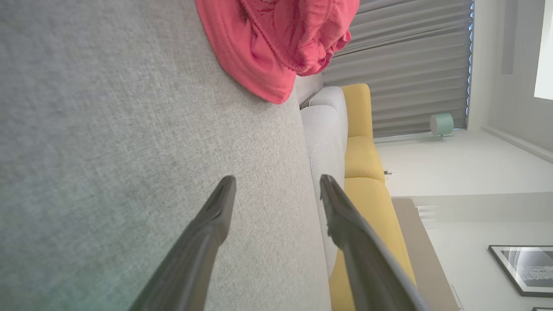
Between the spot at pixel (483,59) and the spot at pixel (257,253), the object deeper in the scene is the spot at pixel (483,59).
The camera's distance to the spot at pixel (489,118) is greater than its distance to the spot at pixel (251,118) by 277.0 cm.
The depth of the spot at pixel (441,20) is 272.9 cm.
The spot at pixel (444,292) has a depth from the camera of 104.3 cm.
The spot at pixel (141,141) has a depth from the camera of 10.0 cm.
